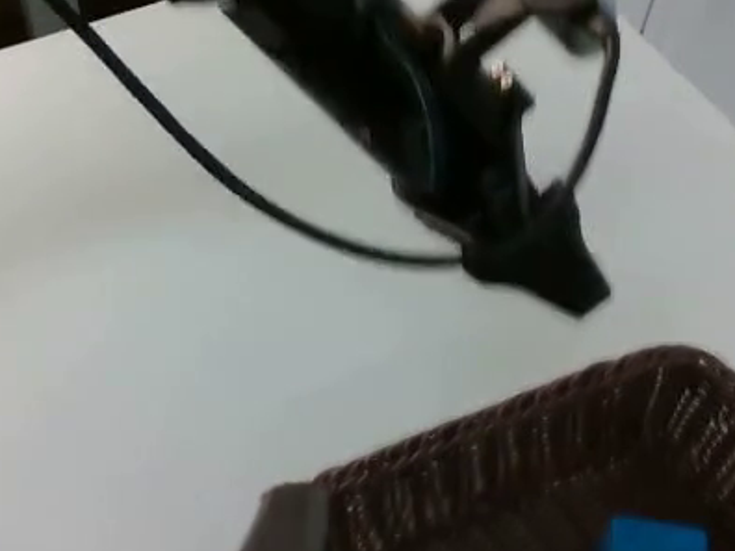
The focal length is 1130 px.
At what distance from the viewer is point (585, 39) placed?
0.485 meters

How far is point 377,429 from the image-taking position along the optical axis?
72.4 cm

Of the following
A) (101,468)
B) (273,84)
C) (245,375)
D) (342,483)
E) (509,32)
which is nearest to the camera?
(509,32)

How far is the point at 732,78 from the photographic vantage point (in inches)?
35.26

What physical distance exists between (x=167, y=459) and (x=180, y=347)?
0.272 ft

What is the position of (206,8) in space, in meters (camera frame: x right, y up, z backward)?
(-0.137, 0.229, -0.960)

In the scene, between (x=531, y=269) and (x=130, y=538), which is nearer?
(x=531, y=269)

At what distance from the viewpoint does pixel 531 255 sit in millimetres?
482

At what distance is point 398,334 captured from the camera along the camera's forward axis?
77.0 centimetres

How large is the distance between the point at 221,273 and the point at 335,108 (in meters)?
0.340

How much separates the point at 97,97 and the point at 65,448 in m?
0.312

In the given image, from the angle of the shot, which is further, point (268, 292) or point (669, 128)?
point (669, 128)

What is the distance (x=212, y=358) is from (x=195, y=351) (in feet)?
0.041

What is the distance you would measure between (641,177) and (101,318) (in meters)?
0.420

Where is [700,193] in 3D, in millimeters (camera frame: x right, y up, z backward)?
(251, 62, -872)

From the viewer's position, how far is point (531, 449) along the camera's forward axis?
676mm

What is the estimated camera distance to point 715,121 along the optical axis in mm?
921

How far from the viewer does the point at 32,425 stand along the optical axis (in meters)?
0.705

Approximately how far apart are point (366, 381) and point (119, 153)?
271 mm

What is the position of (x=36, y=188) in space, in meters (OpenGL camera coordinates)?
(-0.244, 0.064, -0.824)

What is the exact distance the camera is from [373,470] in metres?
0.631

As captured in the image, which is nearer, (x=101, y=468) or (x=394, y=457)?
(x=394, y=457)

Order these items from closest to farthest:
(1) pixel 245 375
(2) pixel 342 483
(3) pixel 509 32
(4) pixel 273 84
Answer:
(3) pixel 509 32, (2) pixel 342 483, (1) pixel 245 375, (4) pixel 273 84
